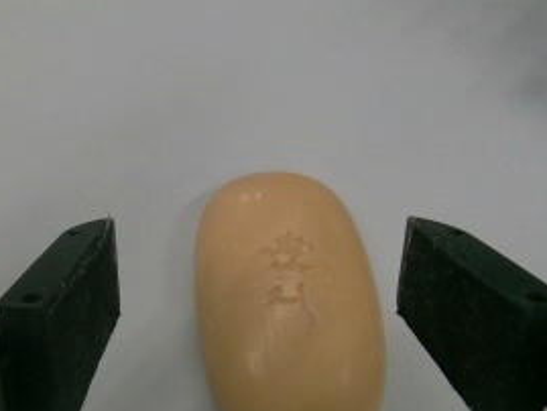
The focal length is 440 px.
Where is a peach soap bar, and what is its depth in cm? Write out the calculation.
Pixel: (287, 308)
Opposite edges: (197, 320), (379, 303)
Size in pixels = √((379 − 197)² + (320 − 303)²) = 183 px
Actual size ≈ 5.7 cm
Depth = focal length × actual size / size in pixels = 440 × 5.7 / 183 = 13.7 cm
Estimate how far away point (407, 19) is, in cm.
23.5
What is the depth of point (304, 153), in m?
0.191
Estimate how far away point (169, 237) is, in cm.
17.0
